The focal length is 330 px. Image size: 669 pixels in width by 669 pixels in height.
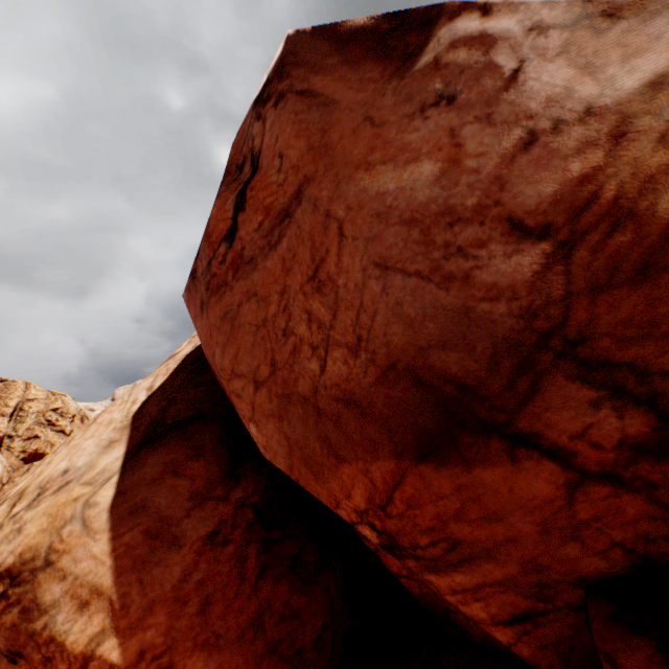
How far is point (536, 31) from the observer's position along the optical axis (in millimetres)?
3859

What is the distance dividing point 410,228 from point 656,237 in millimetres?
2362

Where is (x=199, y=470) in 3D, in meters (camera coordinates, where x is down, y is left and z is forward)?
(3.11, 3.09, 7.63)

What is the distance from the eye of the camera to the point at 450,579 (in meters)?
4.91

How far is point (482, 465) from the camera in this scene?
13.2ft

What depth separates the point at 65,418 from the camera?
51.6m

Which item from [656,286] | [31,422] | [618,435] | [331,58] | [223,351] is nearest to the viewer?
[656,286]

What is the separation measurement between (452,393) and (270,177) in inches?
199

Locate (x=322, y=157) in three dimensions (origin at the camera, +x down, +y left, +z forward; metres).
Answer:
(-2.89, 0.20, 5.45)

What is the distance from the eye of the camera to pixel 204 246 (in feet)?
25.8

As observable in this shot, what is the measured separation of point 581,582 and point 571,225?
15.3 ft

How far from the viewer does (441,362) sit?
13.2 ft

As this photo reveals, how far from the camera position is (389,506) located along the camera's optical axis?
4914mm

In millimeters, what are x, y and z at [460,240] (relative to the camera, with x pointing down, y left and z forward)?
(-1070, -1440, 3824)

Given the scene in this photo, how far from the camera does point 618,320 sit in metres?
3.17

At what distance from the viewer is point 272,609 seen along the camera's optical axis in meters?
7.18

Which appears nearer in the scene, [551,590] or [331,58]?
[551,590]

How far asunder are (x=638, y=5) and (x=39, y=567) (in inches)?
504

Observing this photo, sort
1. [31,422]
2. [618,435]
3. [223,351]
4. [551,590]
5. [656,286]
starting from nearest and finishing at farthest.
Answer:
[656,286], [618,435], [551,590], [223,351], [31,422]

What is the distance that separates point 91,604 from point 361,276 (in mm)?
8380

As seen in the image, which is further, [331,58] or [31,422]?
[31,422]

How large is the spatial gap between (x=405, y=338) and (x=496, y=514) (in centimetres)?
252

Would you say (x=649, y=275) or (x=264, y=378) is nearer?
(x=649, y=275)
